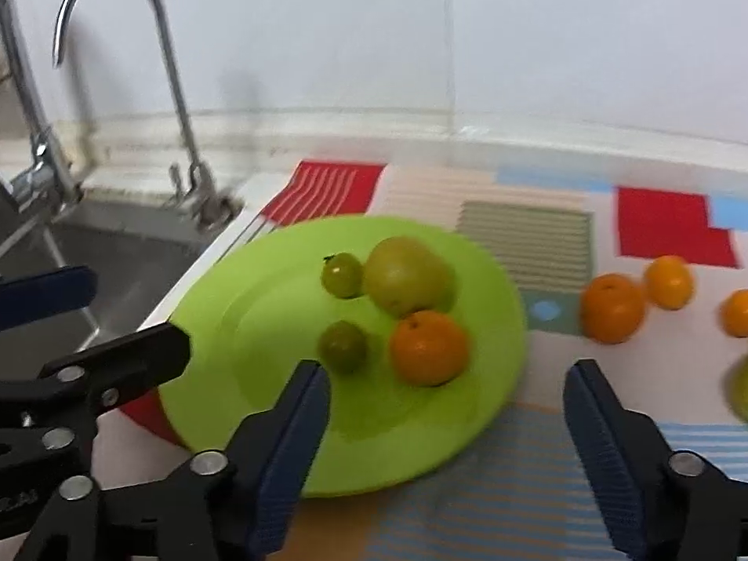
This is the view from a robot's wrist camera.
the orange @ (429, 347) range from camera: 0.24 metres
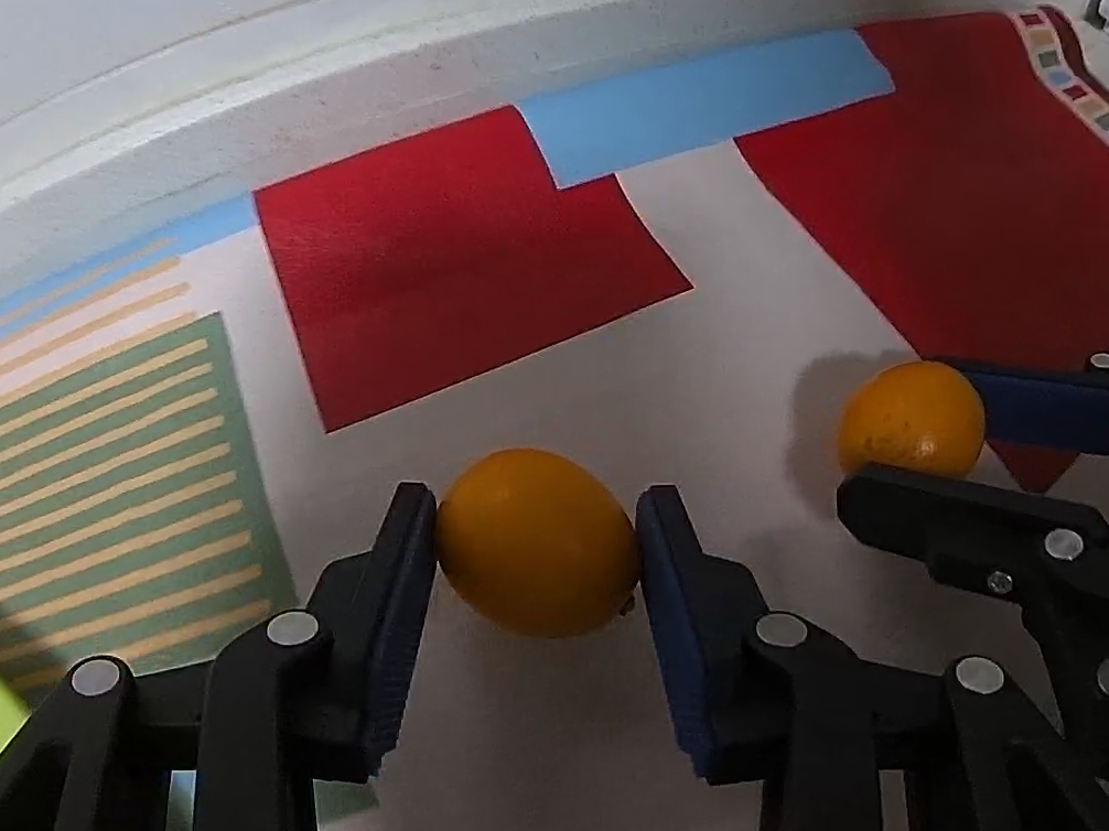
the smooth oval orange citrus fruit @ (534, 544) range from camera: 0.11 metres
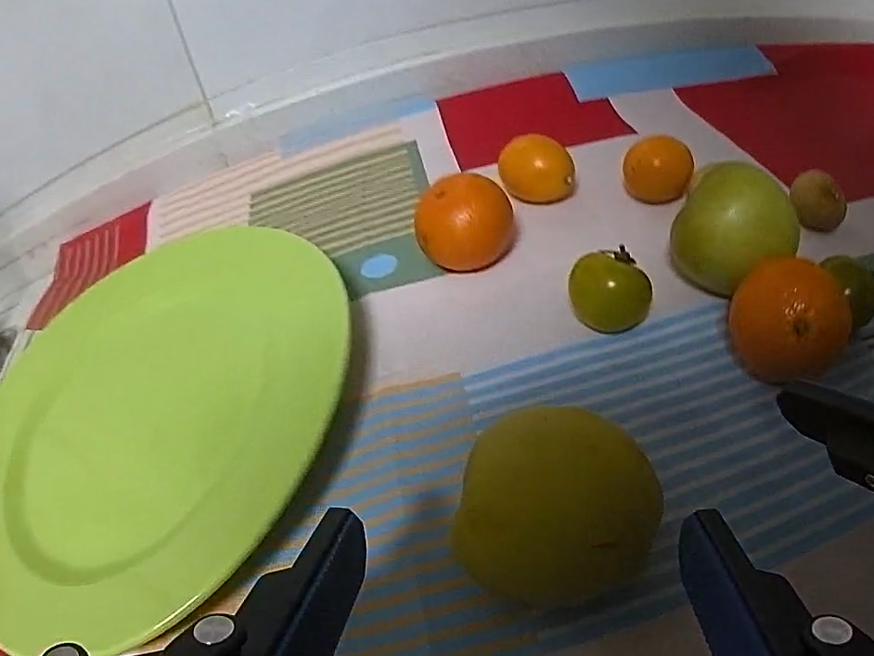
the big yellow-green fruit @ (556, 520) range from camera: 0.12 metres
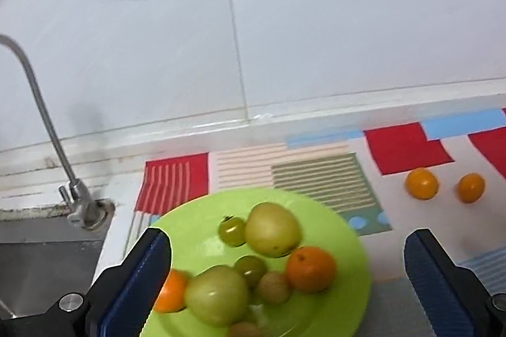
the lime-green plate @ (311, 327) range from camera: 0.23 metres
